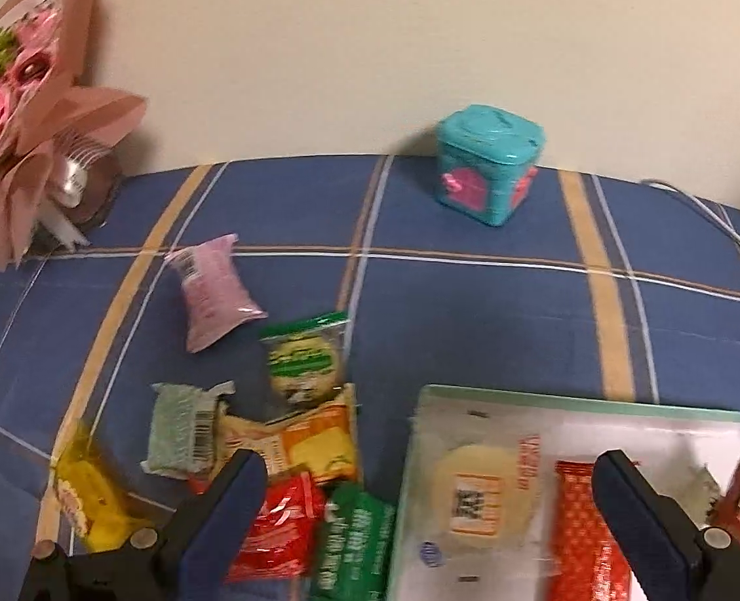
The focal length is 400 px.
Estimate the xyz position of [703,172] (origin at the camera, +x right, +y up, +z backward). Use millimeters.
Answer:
(405, 176, -357)

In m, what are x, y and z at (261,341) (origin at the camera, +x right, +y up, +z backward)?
(-0.083, -0.030, -0.298)

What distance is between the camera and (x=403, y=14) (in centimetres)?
31.3

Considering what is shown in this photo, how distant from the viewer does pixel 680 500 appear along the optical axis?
0.614 feet

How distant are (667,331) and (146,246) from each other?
510 millimetres

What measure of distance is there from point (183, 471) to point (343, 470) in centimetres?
10.8

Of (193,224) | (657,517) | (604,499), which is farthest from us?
(193,224)

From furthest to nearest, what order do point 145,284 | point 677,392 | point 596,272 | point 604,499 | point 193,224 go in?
point 193,224 → point 145,284 → point 596,272 → point 677,392 → point 604,499

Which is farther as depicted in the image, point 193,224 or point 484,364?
point 193,224

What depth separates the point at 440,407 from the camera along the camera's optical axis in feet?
0.730

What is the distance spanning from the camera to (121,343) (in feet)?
1.023

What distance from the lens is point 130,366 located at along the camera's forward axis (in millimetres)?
296

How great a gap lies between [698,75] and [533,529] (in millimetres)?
467

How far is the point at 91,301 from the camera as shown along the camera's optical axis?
0.348 metres

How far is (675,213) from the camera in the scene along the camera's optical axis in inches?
14.27

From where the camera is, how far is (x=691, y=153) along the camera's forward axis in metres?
0.346

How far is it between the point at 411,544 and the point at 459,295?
0.189m

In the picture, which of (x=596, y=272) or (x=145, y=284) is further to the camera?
(x=145, y=284)

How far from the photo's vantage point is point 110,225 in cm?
42.2

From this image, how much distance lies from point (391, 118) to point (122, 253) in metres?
0.326

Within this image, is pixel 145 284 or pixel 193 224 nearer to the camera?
pixel 145 284

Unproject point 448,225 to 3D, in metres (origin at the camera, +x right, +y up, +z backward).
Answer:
(0.070, 0.069, -0.358)

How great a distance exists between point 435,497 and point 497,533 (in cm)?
3.6
